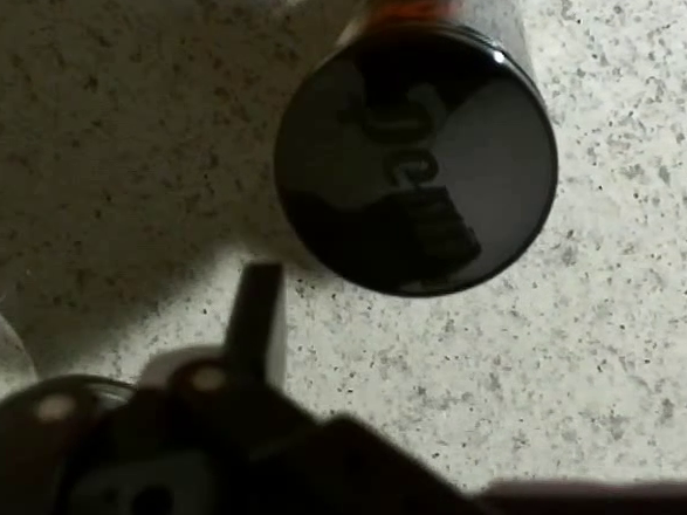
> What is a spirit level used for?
A spirit level is used to check whether a surface is perfectly horizontal or vertical.
> Estimate the distance between the camera and the spot at (409,95). [centimeters]
22.0 cm.
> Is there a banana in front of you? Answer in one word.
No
> What distance separates the spot at (183,191) from the camera, in centimeters?
48.3 cm.
> With the dark round lid @ (418,165) as zero, what's the depth of the spot at (562,297), in centimeters?
25.4 cm.
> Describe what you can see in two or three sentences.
A shiny black round lid with raised lettering sits on a container, with a bit of orange-red showing beyond it. It stands on a pale speckled surface, part of which is in shadow. Dark, blurry gripper parts fill the lower left, and something with a rounded edge is partly visible at the left.
> Quick one: depth of the spot at (1,391), in centimeters?
57.0 cm.
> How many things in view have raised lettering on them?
One thing in view has raised lettering on it.
